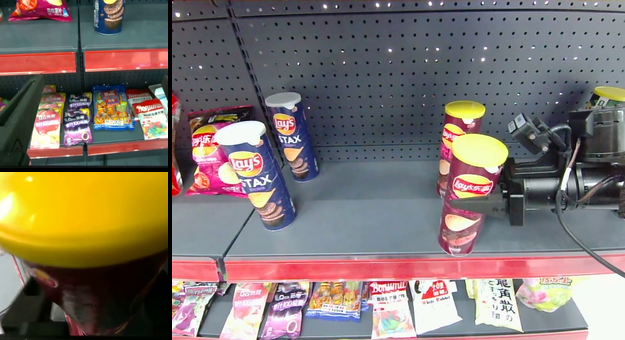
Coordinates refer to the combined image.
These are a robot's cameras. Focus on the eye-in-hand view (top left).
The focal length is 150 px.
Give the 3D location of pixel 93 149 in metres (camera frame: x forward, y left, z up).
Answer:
(0.582, -0.038, -0.254)

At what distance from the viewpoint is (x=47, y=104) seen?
0.681 m

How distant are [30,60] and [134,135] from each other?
1.621ft

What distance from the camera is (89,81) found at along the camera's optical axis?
0.757 m

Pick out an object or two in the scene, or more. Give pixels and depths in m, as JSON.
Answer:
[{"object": "candy packets", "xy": [106, 107], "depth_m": 0.655}]

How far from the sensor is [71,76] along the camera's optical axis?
2.417 feet

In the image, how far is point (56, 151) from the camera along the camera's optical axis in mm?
582

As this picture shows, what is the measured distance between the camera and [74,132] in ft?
1.953

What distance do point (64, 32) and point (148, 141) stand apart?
513mm

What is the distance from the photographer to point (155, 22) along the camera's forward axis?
1.309 ft

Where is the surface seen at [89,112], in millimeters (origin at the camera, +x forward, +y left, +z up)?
(665, -25, -125)

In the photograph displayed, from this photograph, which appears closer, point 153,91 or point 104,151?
point 104,151

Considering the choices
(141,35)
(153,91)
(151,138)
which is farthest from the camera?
(153,91)

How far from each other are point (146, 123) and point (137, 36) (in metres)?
0.411

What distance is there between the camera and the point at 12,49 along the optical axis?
304 millimetres

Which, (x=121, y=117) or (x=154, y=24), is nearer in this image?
(x=154, y=24)

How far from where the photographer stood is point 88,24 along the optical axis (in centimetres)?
40.0

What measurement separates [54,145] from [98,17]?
475mm
